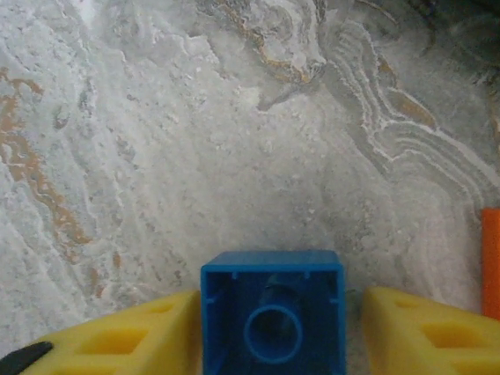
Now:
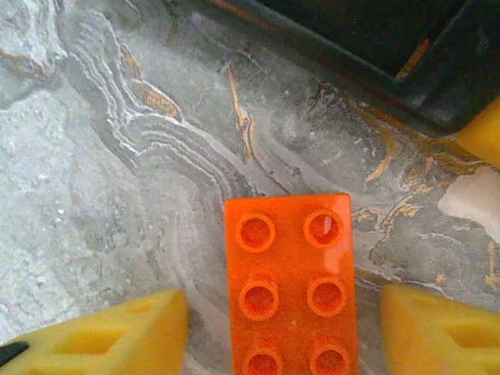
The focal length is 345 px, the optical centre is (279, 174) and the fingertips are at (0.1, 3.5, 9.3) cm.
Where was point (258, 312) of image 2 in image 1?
out of view
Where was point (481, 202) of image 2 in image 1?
out of view
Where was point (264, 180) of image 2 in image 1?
out of view
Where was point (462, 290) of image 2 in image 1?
out of view
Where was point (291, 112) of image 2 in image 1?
out of view
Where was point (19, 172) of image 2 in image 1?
[274, 171]
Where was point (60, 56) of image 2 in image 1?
[319, 63]
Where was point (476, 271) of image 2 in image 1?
out of view
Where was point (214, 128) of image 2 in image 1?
[468, 138]
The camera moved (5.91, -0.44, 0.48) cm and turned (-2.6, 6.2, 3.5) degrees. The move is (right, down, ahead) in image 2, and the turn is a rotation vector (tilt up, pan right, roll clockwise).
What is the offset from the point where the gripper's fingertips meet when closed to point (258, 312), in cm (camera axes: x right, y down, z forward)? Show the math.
In image 1: out of view, so can't triangulate
Estimated depth ~ 8.2 cm
Right of the camera = (x - centre x) * depth / focal length = (258 - 279) * 8.2 / 345 = -0.5 cm
Down from the camera = (y - centre y) * depth / focal length = (312 - 174) * 8.2 / 345 = 3.3 cm
From the fingertips = (right, down, depth) - fingertips = (-0.5, 3.3, 8.2) - (0.1, 3.5, 9.3) = (-0.6, -0.2, -1.1) cm
Between the fingers? yes
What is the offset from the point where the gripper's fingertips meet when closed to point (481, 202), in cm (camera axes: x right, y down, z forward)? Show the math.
In image 1: out of view, so can't triangulate
Estimated depth ~ 9.6 cm
Right of the camera = (x - centre x) * depth / focal length = (481 - 279) * 9.6 / 345 = 5.6 cm
Down from the camera = (y - centre y) * depth / focal length = (202 - 174) * 9.6 / 345 = 0.8 cm
From the fingertips = (right, down, depth) - fingertips = (5.6, 0.8, 9.6) - (0.1, 3.5, 9.3) = (5.5, -2.7, 0.3) cm
Between the fingers? no
